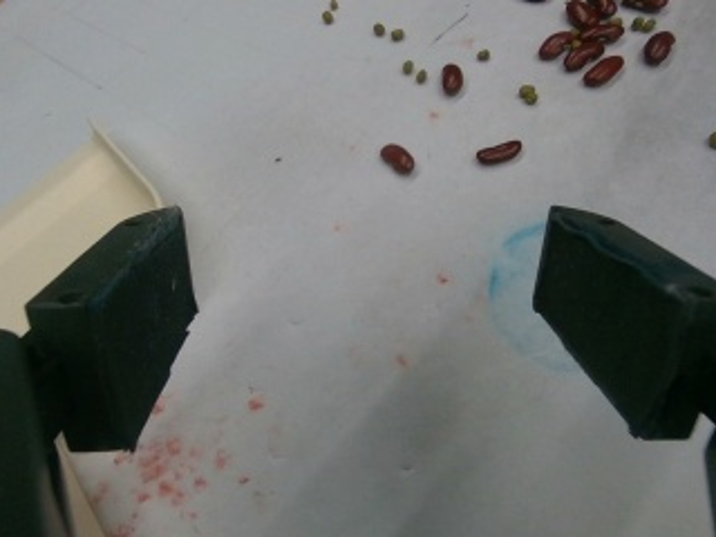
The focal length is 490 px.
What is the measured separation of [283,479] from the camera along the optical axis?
0.431 ft

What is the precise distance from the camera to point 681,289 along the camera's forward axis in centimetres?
7.3

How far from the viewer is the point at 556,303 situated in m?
0.100

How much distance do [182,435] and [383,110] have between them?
13.9 centimetres

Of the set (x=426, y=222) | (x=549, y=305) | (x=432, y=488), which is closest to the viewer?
(x=549, y=305)

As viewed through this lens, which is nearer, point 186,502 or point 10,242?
point 186,502

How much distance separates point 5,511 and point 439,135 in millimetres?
168

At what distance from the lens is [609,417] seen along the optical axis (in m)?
0.126

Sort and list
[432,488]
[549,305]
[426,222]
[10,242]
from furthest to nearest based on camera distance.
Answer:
[10,242] > [426,222] > [432,488] > [549,305]

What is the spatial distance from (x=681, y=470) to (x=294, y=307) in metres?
0.111

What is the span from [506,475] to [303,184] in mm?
118

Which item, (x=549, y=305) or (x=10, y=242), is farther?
(x=10, y=242)

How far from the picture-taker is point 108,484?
138 mm

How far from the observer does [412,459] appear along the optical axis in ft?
0.422

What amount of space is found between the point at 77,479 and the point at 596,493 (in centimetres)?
14.2

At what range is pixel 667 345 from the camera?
7.4 cm

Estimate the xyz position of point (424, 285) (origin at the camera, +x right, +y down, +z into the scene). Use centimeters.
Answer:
(2.0, 0.5, 15.3)

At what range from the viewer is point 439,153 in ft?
0.584

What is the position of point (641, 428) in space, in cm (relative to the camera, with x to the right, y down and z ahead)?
(4.5, 2.6, 7.9)

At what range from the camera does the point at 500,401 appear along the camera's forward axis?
0.433 ft

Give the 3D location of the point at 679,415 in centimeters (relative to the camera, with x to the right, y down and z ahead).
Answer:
(5.0, 2.3, 7.7)

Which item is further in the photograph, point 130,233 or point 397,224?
point 397,224

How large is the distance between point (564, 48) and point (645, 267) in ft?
0.475
